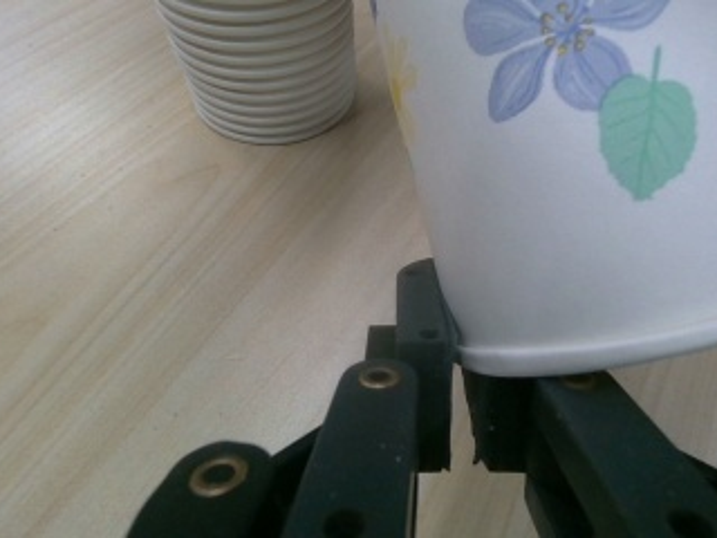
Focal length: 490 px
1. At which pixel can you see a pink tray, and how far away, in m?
I can't find the pink tray in this picture.
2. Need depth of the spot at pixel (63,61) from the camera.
approximately 0.241 m
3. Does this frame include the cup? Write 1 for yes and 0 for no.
1
